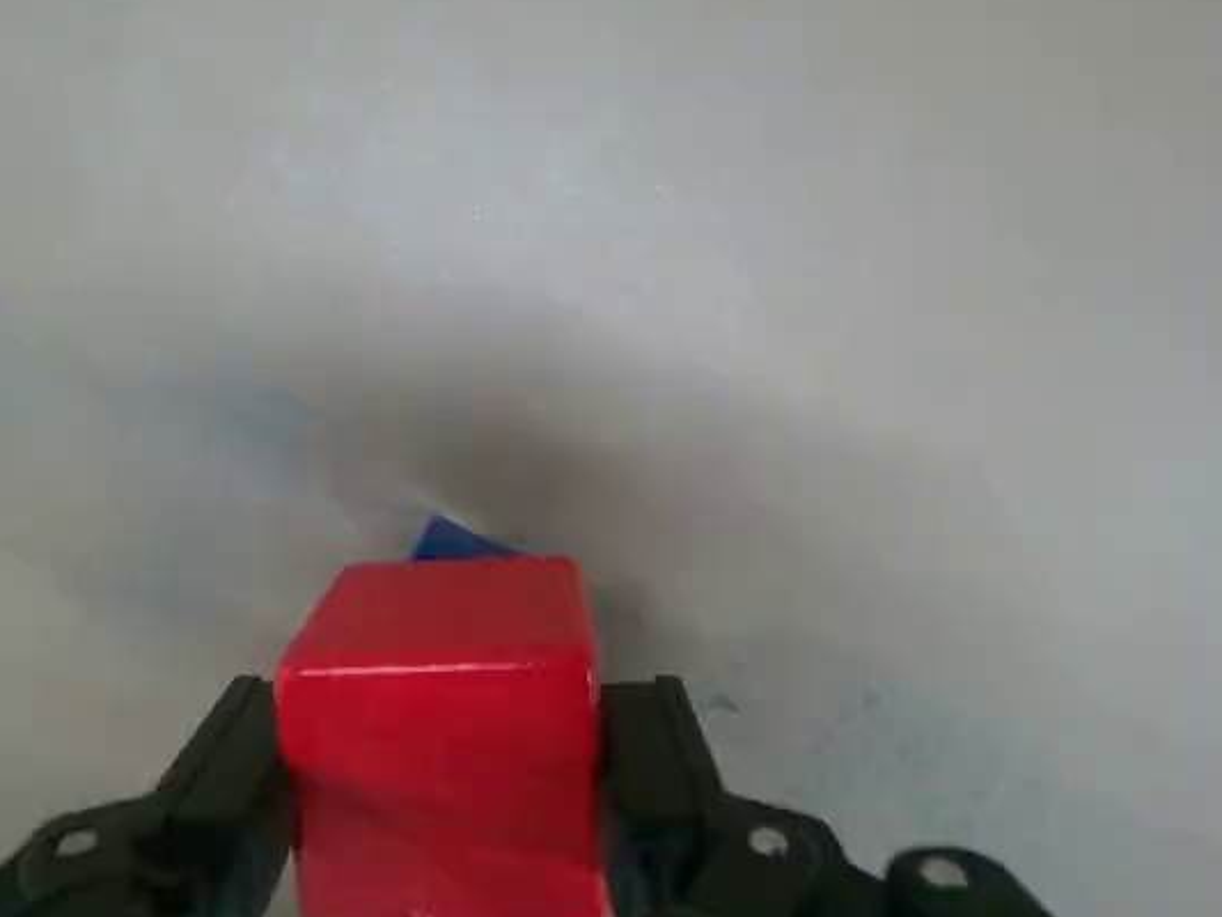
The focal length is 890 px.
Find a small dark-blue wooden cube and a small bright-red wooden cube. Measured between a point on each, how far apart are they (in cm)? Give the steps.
Small dark-blue wooden cube: at (457, 539), depth ≈ 23.1 cm
Small bright-red wooden cube: at (443, 746), depth ≈ 12.0 cm
Gap across the image ≈ 1.6 cm
Depth gap = 23.1 − 12.0 = 11.1 cm
Total distance = √(gap across the image² + depth gap²) = √(1.6² + 11.1²) = 11.2 cm
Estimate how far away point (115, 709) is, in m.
0.244
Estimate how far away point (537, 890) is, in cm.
12.4
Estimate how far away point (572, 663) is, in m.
0.118
